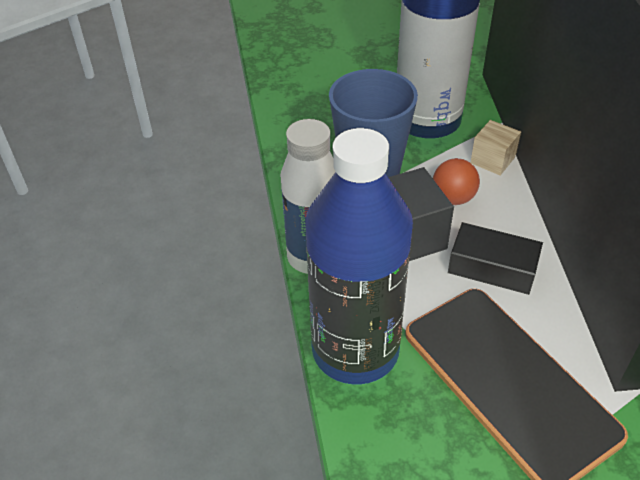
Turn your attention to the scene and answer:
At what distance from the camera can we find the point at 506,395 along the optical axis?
492mm

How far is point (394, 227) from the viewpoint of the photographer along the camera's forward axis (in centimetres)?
41.5

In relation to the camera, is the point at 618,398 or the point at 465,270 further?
the point at 465,270

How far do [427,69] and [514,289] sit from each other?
21.0 cm

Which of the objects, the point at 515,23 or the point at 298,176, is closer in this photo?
the point at 298,176

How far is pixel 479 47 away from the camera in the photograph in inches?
31.33

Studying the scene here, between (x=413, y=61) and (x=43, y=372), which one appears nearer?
(x=413, y=61)

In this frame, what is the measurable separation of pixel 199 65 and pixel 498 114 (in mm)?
1788

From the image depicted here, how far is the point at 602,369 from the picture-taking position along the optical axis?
20.24 inches

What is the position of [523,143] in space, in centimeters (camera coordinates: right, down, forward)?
(18.1, -8.6, 64.8)

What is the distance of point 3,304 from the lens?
5.577 feet

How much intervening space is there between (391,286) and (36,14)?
154.2 centimetres

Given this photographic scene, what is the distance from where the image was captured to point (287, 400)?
1511 mm

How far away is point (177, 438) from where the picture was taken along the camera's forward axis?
4.783 feet

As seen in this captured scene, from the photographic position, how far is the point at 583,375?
1.677 ft

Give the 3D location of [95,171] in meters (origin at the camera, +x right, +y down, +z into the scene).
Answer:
(-0.620, -0.189, 2.012)

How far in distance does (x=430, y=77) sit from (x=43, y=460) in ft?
3.833
